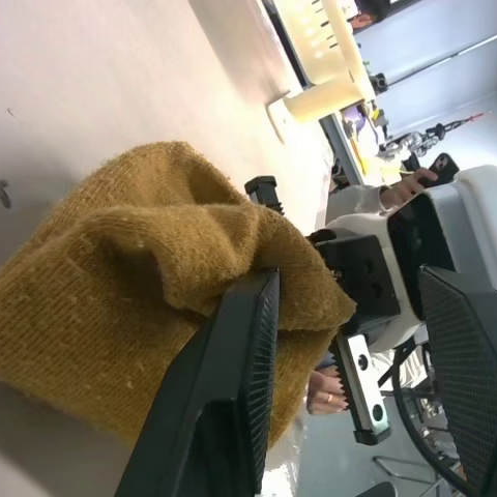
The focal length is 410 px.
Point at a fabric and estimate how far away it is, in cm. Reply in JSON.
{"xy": [89, 313], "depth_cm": 8.3}
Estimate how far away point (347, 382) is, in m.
0.149
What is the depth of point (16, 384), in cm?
8.0
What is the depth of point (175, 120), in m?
0.226
